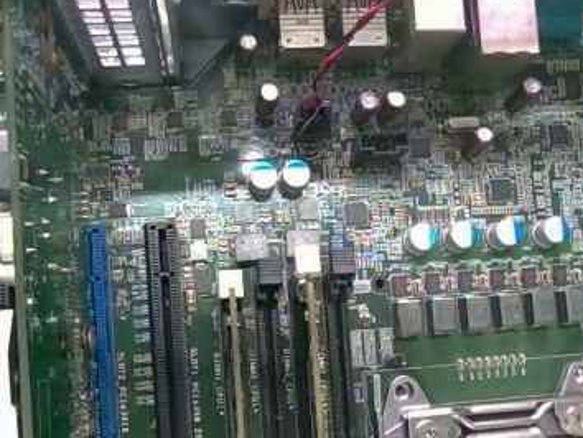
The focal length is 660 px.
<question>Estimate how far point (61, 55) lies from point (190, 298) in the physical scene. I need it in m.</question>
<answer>0.072 meters</answer>
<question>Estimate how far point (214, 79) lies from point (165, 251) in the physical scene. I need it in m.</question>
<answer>0.054 meters</answer>
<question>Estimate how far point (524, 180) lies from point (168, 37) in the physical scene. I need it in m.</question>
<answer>0.114 meters</answer>
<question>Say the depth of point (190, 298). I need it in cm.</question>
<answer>18.7 centimeters</answer>
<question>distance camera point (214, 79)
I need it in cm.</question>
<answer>20.0 centimeters</answer>
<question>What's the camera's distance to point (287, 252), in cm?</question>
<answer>18.7 centimeters</answer>
